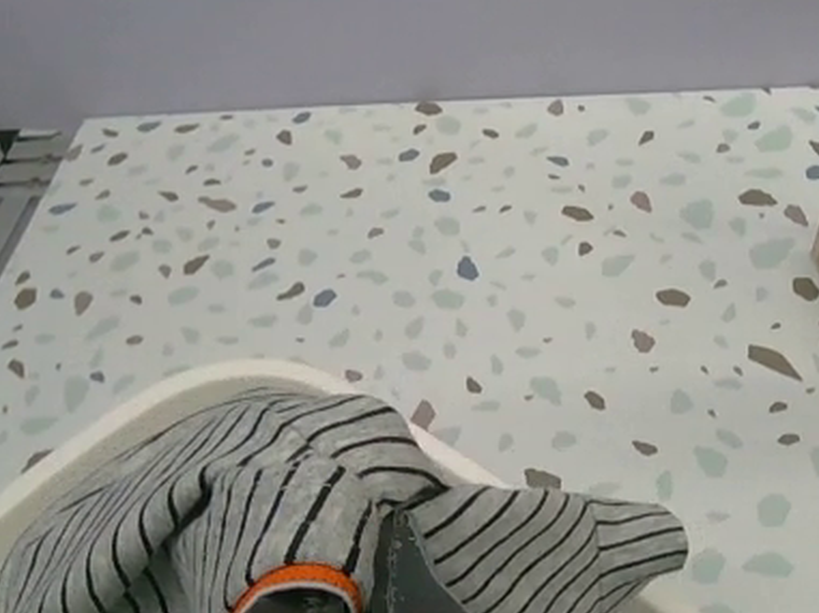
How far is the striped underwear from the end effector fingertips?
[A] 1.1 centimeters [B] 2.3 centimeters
[B]
